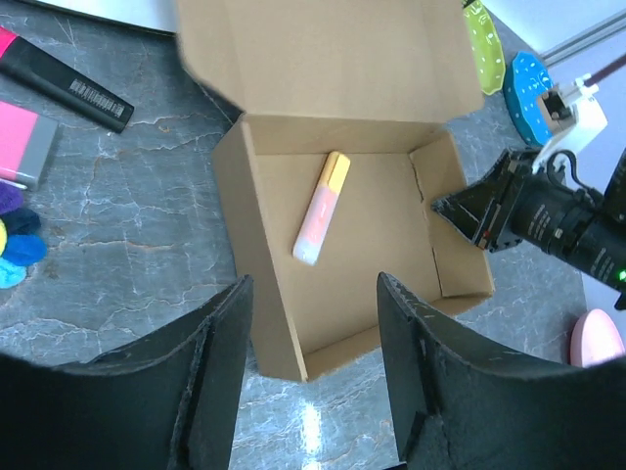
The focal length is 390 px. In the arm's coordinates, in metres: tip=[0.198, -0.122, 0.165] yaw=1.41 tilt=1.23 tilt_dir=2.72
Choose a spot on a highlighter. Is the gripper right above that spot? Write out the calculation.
Highlighter: pixel (314, 229)
Spot straight below the gripper: (184, 310)
Offset right in the picture ≈ 0.104 m
Offset up in the picture ≈ 0.074 m
Picture right, in the arm's axes = (cos(yaw), sin(yaw)) = (cos(1.41), sin(1.41)) = (0.160, 0.987)
Picture up, in the arm's axes = (-sin(yaw), cos(yaw)) = (-0.987, 0.160)
Move = offset right × picture right + offset up × picture up = 0.104 × (0.160, 0.987) + 0.074 × (-0.987, 0.160) = (-0.056, 0.114) m
New position = tip + move = (0.198, -0.122) + (-0.056, 0.114) = (0.142, -0.008) m
Length of the move = √((-0.056)² + 0.114²) = 0.127 m
Lined up (within 0.02 m)? 0.127 ≥ 0.02, so no
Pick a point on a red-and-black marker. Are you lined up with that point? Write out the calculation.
Red-and-black marker: pixel (24, 63)
Spot straight below the gripper: (184, 310)
Offset right in the picture ≈ -0.114 m
Offset up in the picture ≈ 0.142 m
Picture right, in the arm's axes = (cos(yaw), sin(yaw)) = (cos(1.41), sin(1.41)) = (0.160, 0.987)
Picture up, in the arm's axes = (-sin(yaw), cos(yaw)) = (-0.987, 0.160)
Move = offset right × picture right + offset up × picture up = -0.114 × (0.160, 0.987) + 0.142 × (-0.987, 0.160) = (-0.158, -0.090) m
New position = tip + move = (0.198, -0.122) + (-0.158, -0.090) = (0.040, -0.212) m
Length of the move = √((-0.158)² + (-0.090)²) = 0.182 m
Lined up (within 0.02 m)? 0.182 ≥ 0.02, so no
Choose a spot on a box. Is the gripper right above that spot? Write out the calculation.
Box: pixel (362, 78)
Spot straight below the gripper: (184, 310)
Offset right in the picture ≈ 0.120 m
Offset up in the picture ≈ 0.205 m
Picture right, in the arm's axes = (cos(yaw), sin(yaw)) = (cos(1.41), sin(1.41)) = (0.160, 0.987)
Picture up, in the arm's axes = (-sin(yaw), cos(yaw)) = (-0.987, 0.160)
Move = offset right × picture right + offset up × picture up = 0.120 × (0.160, 0.987) + 0.205 × (-0.987, 0.160) = (-0.183, 0.151) m
New position = tip + move = (0.198, -0.122) + (-0.183, 0.151) = (0.015, 0.029) m
Length of the move = √((-0.183)² + 0.151²) = 0.237 m
Lined up (within 0.02 m)? 0.237 ≥ 0.02, so no
